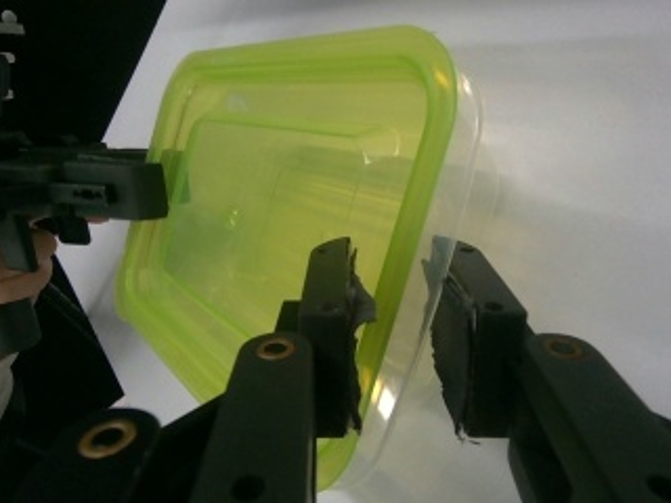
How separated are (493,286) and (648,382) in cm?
5.5

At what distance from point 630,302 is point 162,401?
0.227 m

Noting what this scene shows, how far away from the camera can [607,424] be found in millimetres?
51

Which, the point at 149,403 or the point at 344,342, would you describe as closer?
the point at 344,342

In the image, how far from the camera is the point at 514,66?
0.497 feet

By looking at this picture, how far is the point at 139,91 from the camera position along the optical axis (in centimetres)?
42.2

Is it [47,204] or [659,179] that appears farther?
[47,204]

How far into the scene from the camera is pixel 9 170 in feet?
0.632

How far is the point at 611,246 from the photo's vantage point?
0.379 feet

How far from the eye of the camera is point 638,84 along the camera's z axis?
0.122 meters

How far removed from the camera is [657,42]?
0.121 metres

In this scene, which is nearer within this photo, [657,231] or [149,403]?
[657,231]

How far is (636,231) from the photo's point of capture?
112mm

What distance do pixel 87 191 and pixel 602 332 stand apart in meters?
0.195

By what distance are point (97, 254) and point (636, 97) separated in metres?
0.379

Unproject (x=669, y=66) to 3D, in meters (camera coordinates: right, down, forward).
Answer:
(0.089, -0.050, 0.117)

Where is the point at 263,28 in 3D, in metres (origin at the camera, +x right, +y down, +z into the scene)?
(-0.046, -0.141, 0.289)
